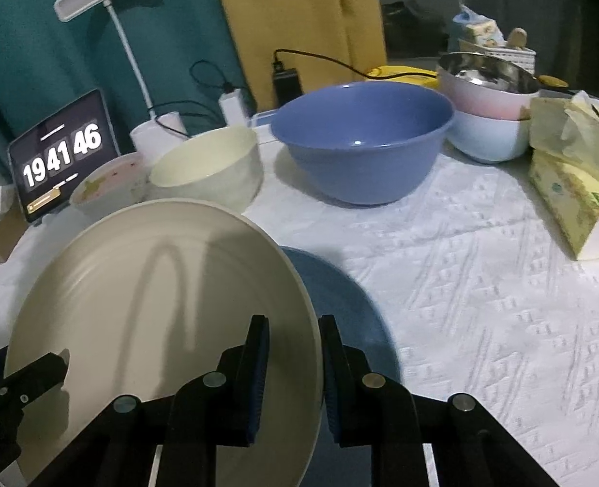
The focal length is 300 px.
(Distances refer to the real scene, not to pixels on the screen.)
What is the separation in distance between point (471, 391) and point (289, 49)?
1.508ft

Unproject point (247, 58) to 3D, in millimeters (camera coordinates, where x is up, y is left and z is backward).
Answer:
(283, 78, -387)

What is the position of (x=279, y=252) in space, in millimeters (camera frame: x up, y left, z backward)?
(-4, 9, -129)

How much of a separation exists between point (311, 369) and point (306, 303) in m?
0.025

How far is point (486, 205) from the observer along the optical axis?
0.775 feet

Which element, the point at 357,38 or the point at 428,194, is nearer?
the point at 428,194

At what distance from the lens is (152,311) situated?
0.503 feet

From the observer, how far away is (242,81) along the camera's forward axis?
449 millimetres

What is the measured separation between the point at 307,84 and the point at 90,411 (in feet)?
1.585

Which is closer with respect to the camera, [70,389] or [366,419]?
[366,419]

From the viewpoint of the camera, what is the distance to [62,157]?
0.399 m

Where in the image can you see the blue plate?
[344,311]

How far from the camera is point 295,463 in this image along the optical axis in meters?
0.080

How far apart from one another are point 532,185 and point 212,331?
32.3 cm

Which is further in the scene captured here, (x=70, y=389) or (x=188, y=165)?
(x=188, y=165)

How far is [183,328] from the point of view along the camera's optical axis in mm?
146

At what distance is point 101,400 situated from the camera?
0.123 metres

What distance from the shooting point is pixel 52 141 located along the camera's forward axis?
386 millimetres
